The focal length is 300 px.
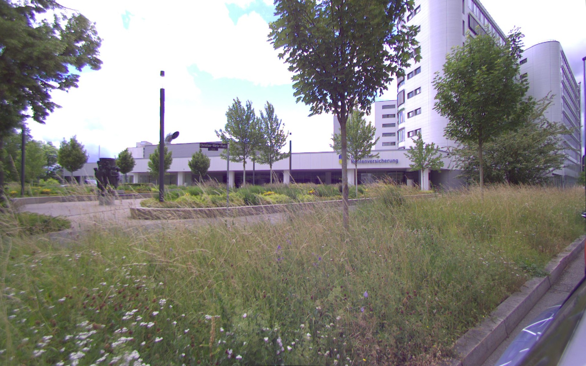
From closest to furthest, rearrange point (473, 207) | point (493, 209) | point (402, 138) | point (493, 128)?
point (493, 209), point (473, 207), point (493, 128), point (402, 138)

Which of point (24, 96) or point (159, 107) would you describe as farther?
point (159, 107)

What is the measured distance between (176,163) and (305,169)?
2244 centimetres

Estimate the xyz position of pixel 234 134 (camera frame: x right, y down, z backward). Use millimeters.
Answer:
(-3823, -2980, -21110)

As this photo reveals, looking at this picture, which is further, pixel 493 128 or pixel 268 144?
pixel 268 144

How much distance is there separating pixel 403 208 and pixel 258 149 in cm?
1390

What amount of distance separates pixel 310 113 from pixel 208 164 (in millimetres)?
38068

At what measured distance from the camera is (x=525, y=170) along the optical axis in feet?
59.9

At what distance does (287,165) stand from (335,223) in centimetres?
3929

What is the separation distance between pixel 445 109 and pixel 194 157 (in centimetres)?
3540

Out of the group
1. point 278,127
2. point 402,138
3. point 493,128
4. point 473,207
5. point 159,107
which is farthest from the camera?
point 402,138

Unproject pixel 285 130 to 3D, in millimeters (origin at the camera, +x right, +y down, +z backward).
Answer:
(-277, -3652, -23353)

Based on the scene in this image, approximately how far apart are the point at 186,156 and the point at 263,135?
35613 mm

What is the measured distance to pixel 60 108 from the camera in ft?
38.7

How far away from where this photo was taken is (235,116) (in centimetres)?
1936

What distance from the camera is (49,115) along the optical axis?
11.2m

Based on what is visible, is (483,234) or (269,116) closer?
(483,234)

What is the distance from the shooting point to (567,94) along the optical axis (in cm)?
6824

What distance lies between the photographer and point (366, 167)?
4429cm

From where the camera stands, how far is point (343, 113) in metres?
5.87

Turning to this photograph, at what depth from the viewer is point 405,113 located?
173 feet

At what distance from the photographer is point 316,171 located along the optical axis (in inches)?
2141

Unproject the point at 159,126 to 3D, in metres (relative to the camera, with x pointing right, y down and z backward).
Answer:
(-5.82, -2.28, -13.60)
